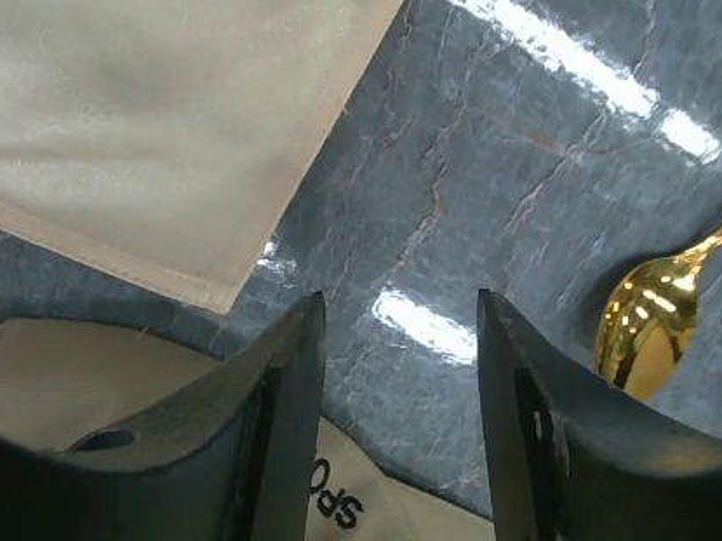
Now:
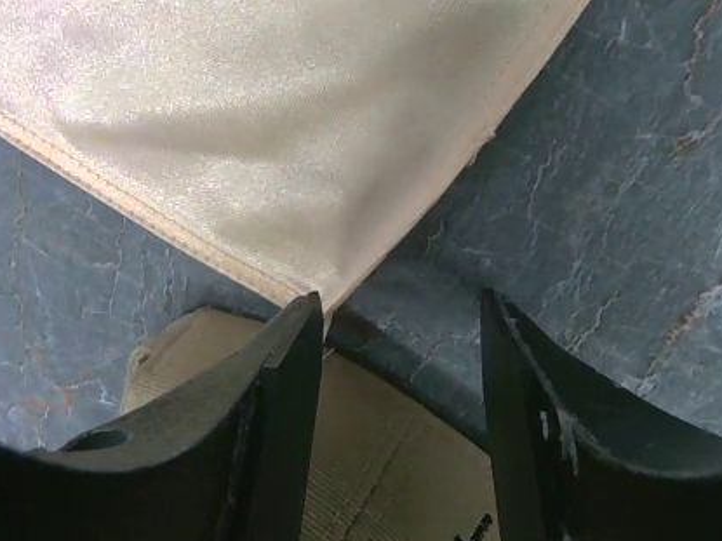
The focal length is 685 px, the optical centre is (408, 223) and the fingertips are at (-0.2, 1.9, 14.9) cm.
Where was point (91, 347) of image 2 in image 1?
out of view
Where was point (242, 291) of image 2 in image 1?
[59, 296]
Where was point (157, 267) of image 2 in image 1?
out of view
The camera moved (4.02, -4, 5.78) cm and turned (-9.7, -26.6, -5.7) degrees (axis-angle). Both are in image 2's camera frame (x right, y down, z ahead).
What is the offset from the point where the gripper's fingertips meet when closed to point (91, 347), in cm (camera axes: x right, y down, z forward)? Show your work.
Same point in image 1: out of view, so can't triangulate
Depth by eye ≈ 21.8 cm
Right of the camera = (x - centre x) · depth / focal length = (91 - 408) · 21.8 / 685 = -10.1 cm
Down from the camera = (y - centre y) · depth / focal length = (347 - 223) · 21.8 / 685 = 3.9 cm
From the fingertips = (right, down, depth) - fingertips = (-10.1, 3.9, 21.8) - (-0.2, 1.9, 14.9) = (-9.9, 2.0, 6.9) cm
Between the fingers? no
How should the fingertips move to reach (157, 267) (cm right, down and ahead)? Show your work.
Same point in image 1: out of view, so can't triangulate
Depth by eye ≈ 19.0 cm
Right of the camera = (x - centre x) · depth / focal length = (157 - 408) · 19.0 / 685 = -7.0 cm
Down from the camera = (y - centre y) · depth / focal length = (267 - 223) · 19.0 / 685 = 1.2 cm
From the fingertips = (right, down, depth) - fingertips = (-7.0, 1.2, 19.0) - (-0.2, 1.9, 14.9) = (-6.8, -0.7, 4.1) cm
Between the fingers? no
